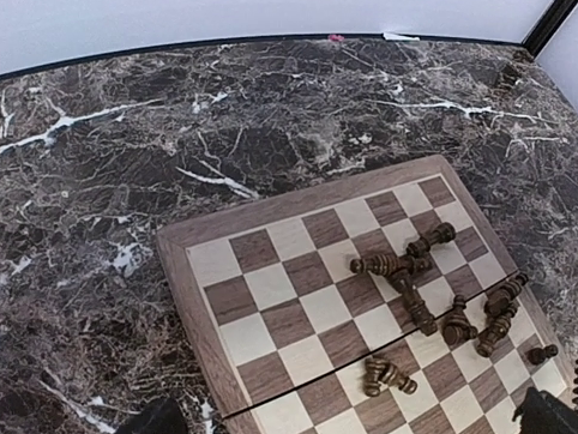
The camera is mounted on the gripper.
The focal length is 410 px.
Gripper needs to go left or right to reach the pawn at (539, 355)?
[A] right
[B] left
[A] right
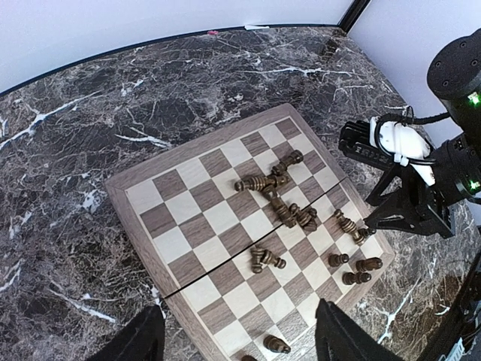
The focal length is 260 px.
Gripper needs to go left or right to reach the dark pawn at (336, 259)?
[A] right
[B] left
[A] right
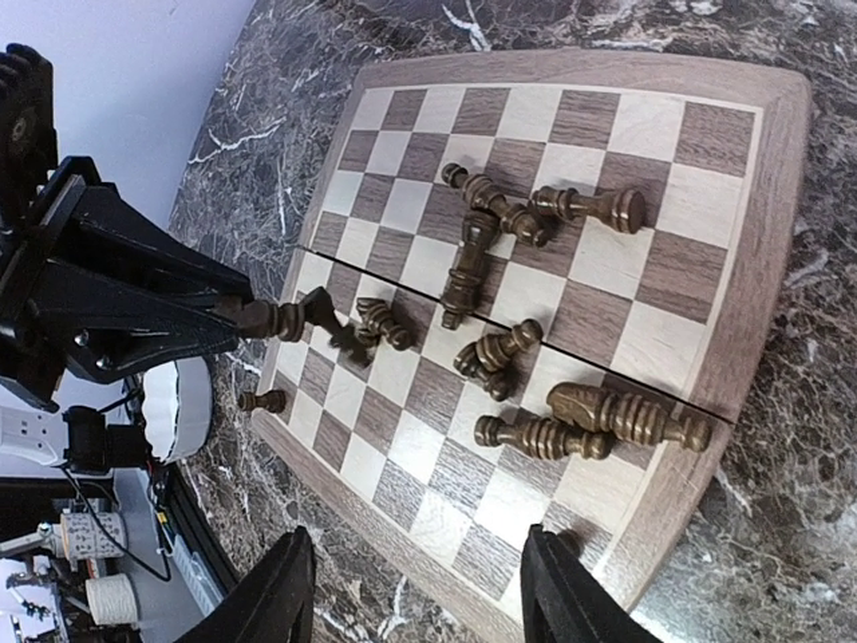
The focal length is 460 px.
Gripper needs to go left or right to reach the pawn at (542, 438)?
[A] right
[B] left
[A] right
